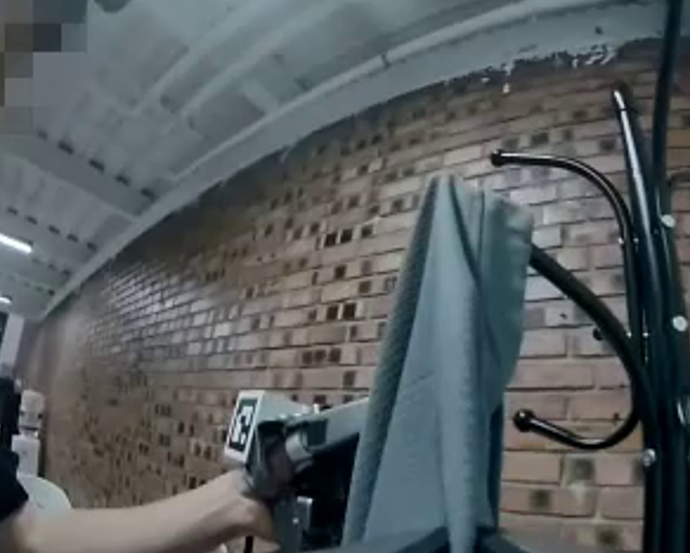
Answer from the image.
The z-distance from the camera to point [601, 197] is 25.8 inches.
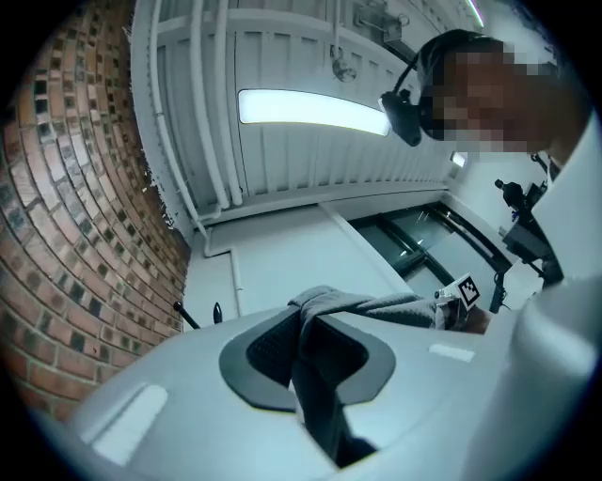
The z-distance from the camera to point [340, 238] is 46.9 inches.
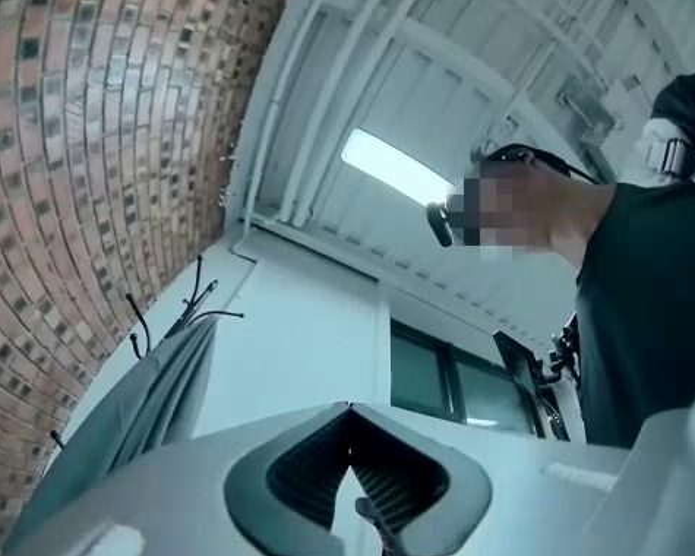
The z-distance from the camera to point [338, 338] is 52.5 inches.
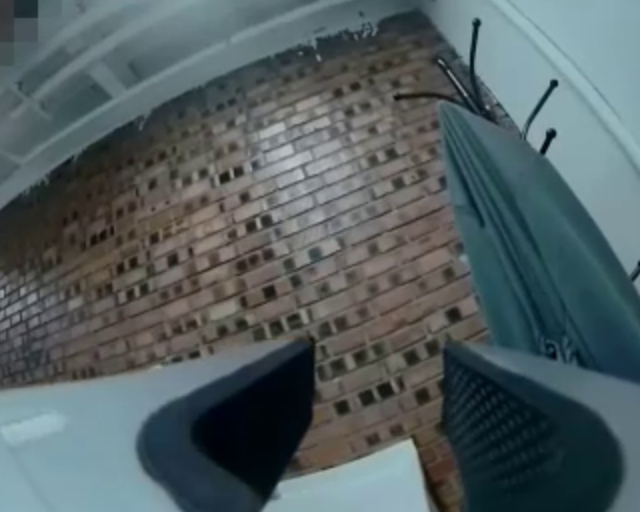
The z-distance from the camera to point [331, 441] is 36.3 inches.
